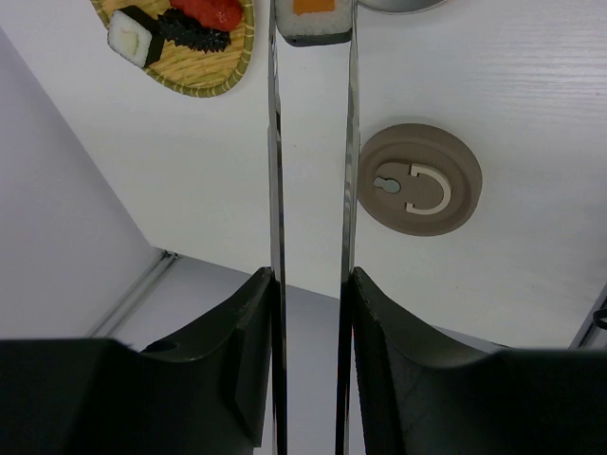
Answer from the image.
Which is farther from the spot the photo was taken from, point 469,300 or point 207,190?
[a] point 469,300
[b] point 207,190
[b]
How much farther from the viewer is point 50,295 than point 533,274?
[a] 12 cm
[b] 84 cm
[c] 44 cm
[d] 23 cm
[d]
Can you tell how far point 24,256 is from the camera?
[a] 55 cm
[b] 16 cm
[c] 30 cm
[a]
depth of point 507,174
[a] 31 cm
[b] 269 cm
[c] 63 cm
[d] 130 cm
[a]
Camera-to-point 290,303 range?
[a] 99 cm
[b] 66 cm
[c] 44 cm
[b]
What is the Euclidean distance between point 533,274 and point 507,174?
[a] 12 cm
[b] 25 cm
[a]
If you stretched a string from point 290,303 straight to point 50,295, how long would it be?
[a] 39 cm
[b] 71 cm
[a]
